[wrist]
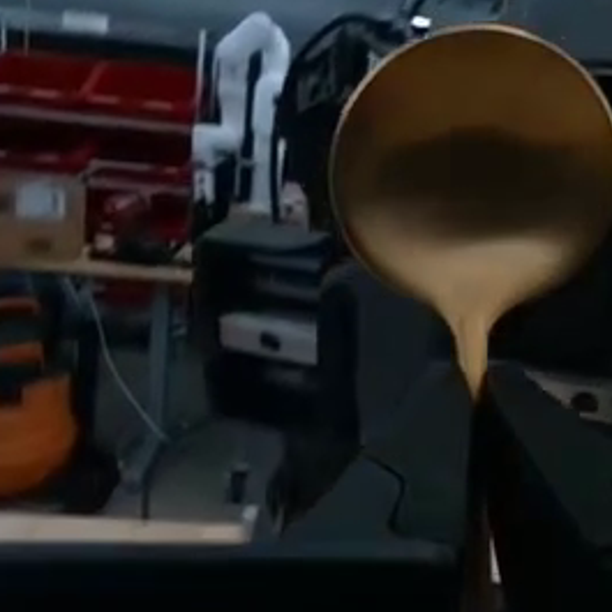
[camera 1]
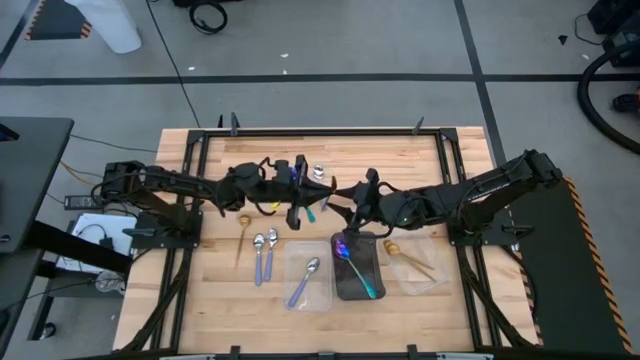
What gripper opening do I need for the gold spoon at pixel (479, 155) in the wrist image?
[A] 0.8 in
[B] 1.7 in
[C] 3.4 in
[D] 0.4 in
B
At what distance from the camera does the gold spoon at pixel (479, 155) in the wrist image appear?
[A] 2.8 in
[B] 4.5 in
B
